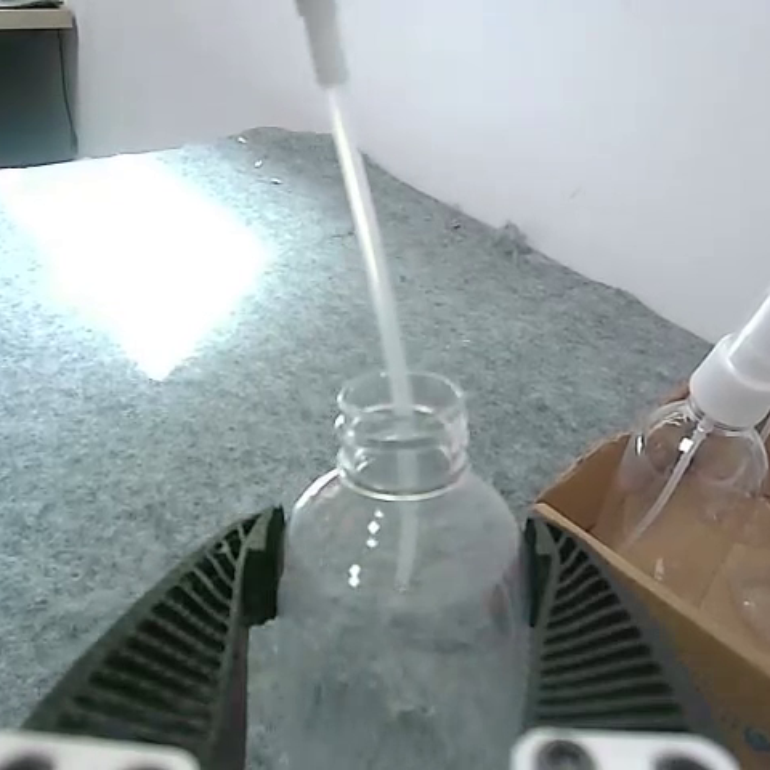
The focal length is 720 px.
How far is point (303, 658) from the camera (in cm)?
12.2
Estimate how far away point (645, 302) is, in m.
0.500
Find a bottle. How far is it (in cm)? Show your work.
Location: (403, 594)
Edge pixels: (284, 571), (522, 571)
Apparent size = 522 - 284 = 238 px
Actual size ≈ 4.0 cm
Depth = focal length · actual size / apparent size = 720 · 4.0 / 238 = 12.1 cm
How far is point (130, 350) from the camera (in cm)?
37.9
